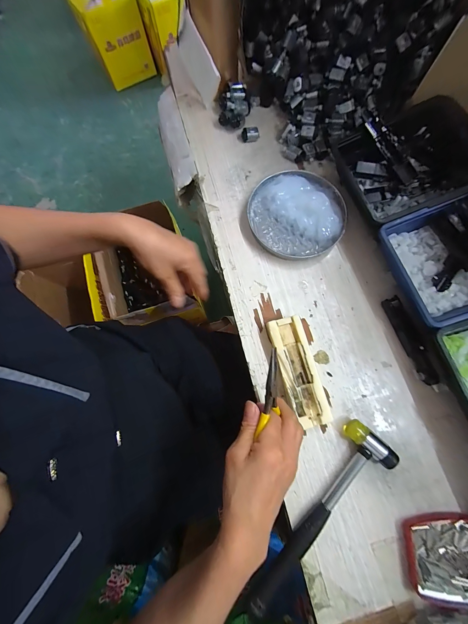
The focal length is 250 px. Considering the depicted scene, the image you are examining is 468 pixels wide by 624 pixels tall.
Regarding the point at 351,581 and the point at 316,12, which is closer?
the point at 351,581

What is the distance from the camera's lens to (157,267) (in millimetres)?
300

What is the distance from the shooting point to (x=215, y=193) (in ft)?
1.328

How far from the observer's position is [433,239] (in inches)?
13.44

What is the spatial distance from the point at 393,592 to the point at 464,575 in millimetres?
84

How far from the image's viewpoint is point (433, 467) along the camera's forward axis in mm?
315

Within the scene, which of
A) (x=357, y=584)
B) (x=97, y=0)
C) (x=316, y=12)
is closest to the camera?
(x=357, y=584)

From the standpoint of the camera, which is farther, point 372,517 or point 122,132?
point 122,132

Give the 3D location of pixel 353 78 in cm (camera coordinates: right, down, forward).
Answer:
(19.5, -38.0, 40.9)

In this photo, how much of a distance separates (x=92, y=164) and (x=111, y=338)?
1.212 metres

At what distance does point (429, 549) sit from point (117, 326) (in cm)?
52.5

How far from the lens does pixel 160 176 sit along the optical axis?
1307 millimetres

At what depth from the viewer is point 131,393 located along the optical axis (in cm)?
37.9

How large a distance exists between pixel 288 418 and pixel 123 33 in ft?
5.703

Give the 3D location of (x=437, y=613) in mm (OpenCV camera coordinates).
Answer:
(218, 323, 269)

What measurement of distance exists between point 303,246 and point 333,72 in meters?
0.292

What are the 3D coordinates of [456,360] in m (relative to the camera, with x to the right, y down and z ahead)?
(0.267, 0.059, 0.302)

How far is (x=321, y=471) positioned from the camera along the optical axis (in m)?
0.310

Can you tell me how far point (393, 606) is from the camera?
0.281 meters

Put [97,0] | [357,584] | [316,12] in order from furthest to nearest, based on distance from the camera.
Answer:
[97,0]
[316,12]
[357,584]

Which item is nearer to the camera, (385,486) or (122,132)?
(385,486)

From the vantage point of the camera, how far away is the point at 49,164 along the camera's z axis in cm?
127.1

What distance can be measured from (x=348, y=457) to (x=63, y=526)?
0.297m
